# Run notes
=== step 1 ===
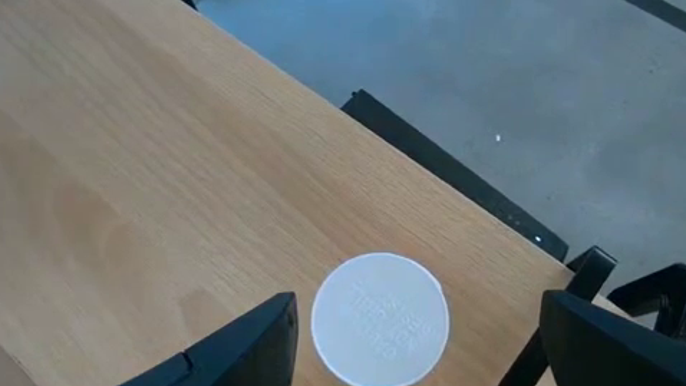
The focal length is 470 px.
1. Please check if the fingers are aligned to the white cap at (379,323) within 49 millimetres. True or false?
True.
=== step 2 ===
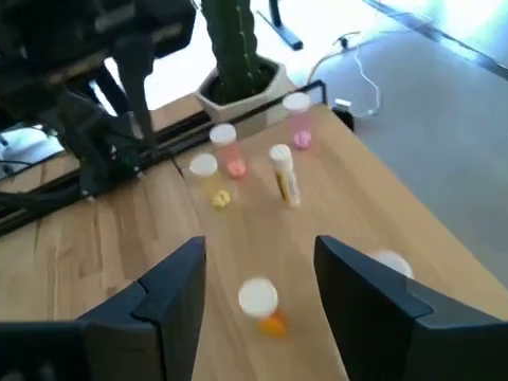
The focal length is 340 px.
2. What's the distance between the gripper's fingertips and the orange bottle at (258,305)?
135 millimetres.
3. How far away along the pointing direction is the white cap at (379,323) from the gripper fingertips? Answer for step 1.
33 millimetres.
